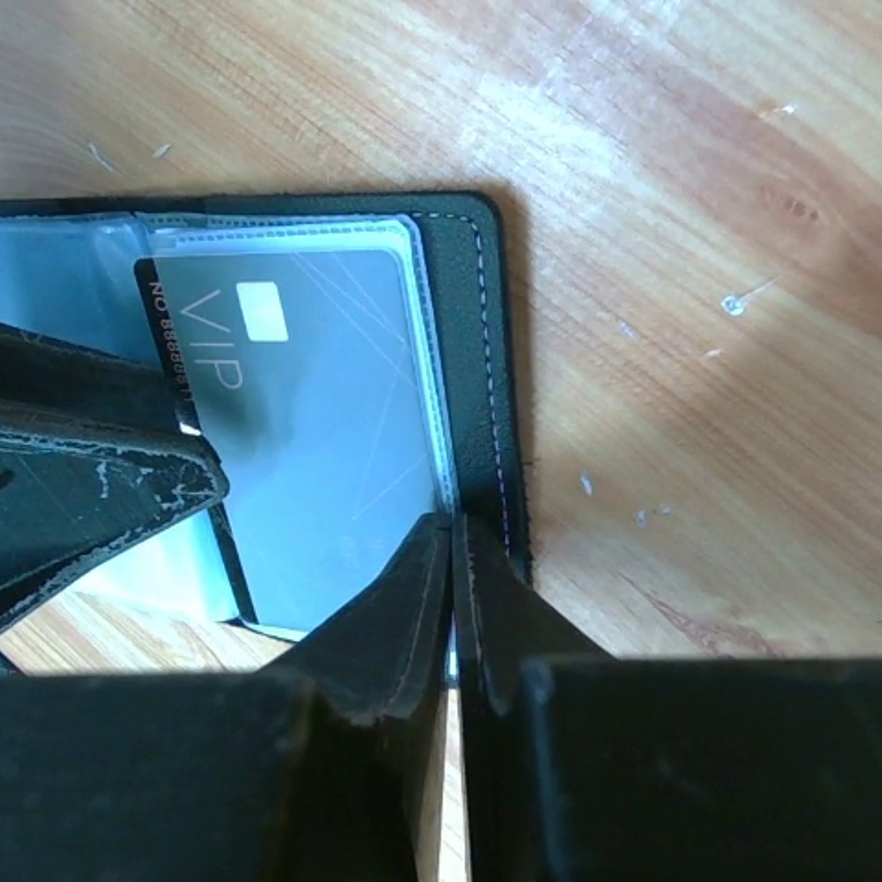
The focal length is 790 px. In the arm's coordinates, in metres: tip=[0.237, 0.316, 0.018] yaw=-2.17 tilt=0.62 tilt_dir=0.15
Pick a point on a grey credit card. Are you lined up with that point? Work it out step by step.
Grey credit card: pixel (289, 307)
Where the gripper would land if it went straight down: (444, 513)
Offset right in the picture ≈ -0.027 m
Offset up in the picture ≈ 0.041 m
Picture right, in the arm's axes = (cos(yaw), sin(yaw)) = (cos(-2.17), sin(-2.17)) = (-0.564, -0.826)
Picture up, in the arm's axes = (-sin(yaw), cos(yaw)) = (0.826, -0.564)
Move = offset right × picture right + offset up × picture up = -0.027 × (-0.564, -0.826) + 0.041 × (0.826, -0.564) = (0.049, -0.001) m
Target = tip + move = (0.237, 0.316) + (0.049, -0.001) = (0.286, 0.315) m
Distance to move = √(0.049² + (-0.001)²) = 0.049 m
Lined up (within 0.02 m)? 0.049 ≥ 0.02, so no
